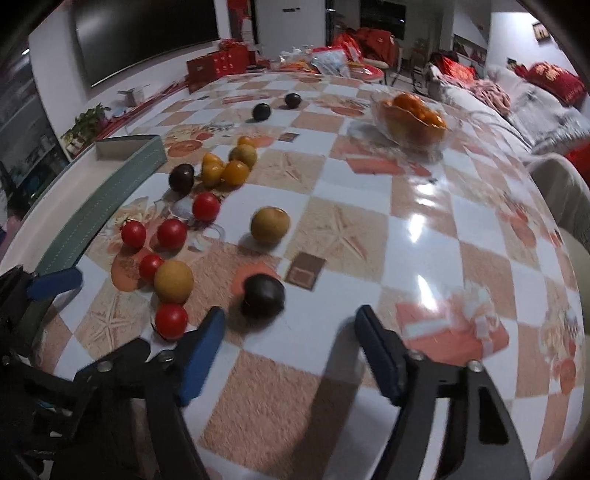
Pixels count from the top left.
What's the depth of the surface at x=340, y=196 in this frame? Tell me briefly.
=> Roughly 0.179 m from the viewpoint.
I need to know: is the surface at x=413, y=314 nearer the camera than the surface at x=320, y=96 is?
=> yes
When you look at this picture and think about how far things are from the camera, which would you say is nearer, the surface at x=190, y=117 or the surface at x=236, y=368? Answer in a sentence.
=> The closer one is the surface at x=236, y=368.
